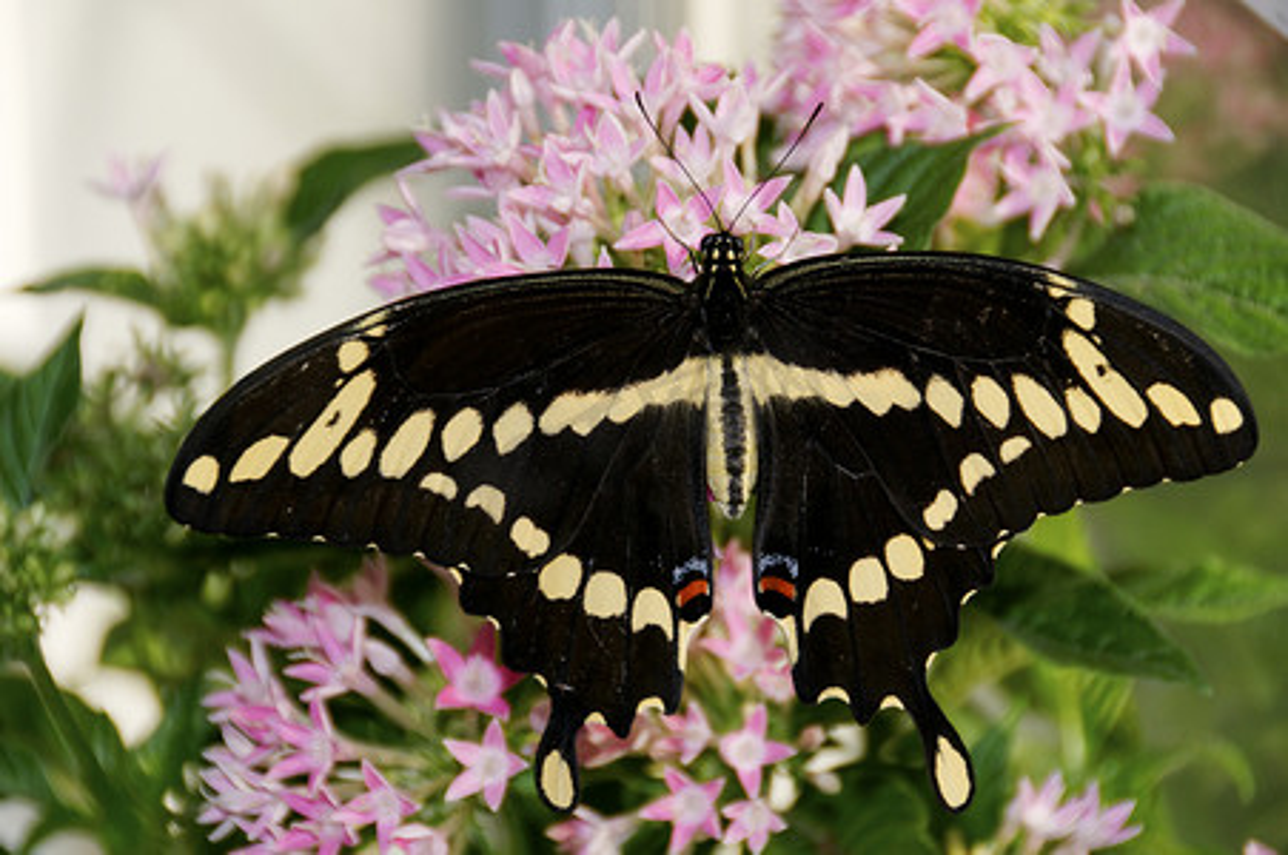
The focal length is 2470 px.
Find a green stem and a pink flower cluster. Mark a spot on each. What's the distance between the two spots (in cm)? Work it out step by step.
Green stem: pixel (66, 728), depth ~ 31.7 cm
Pink flower cluster: pixel (608, 166), depth ~ 30.0 cm
Offset across the image ~ 9.9 cm
Depth offset = 31.7 - 30.0 = 1.7 cm
Total distance = sqrt(offset across the image**2 + depth offset**2) = sqrt(9.9**2 + 1.7**2) = 10.0 cm
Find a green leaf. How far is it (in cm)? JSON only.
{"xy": [1081, 619], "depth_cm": 30.6}
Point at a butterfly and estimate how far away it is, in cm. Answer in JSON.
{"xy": [696, 428], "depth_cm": 29.4}
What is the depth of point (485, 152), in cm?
30.9
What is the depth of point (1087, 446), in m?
0.275
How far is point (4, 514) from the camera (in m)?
0.342
